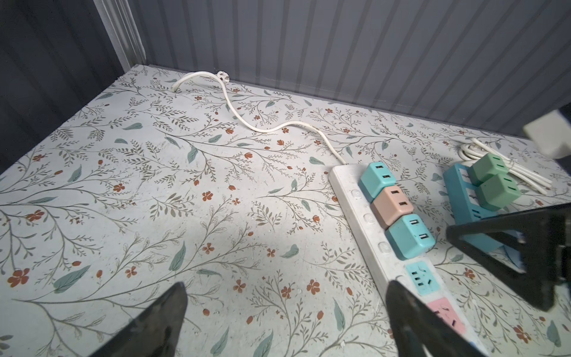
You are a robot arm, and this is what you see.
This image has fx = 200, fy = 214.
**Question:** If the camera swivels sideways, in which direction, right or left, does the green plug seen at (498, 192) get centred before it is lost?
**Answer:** Right.

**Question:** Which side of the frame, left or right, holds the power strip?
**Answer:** Right.

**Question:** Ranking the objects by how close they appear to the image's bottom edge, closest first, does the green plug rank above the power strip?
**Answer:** No.

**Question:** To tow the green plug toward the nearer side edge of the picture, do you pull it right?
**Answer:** Yes.

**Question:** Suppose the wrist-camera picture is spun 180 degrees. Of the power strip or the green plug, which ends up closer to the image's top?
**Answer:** The power strip.

